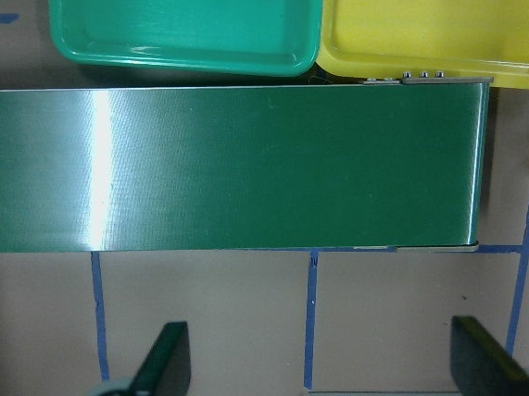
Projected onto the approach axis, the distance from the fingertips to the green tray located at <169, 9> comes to 0.280 meters.
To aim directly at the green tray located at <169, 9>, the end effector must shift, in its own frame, up.
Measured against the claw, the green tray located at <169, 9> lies left.
